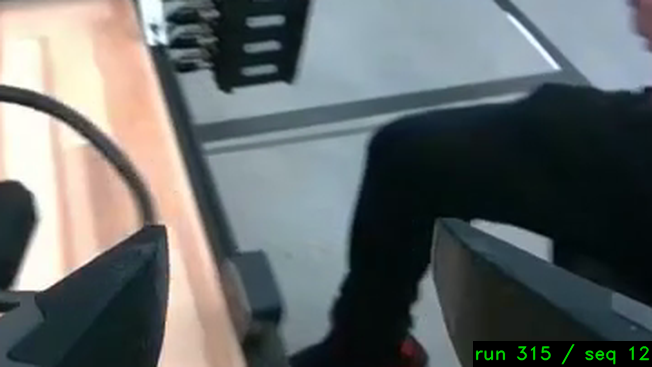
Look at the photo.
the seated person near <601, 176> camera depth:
68 centimeters
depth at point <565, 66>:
213 centimeters
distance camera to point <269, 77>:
82 centimeters
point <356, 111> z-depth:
180 centimeters
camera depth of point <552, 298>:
8 centimeters
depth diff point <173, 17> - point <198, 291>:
28 centimeters
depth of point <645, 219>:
66 centimeters
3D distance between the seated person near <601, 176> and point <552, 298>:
66 centimeters
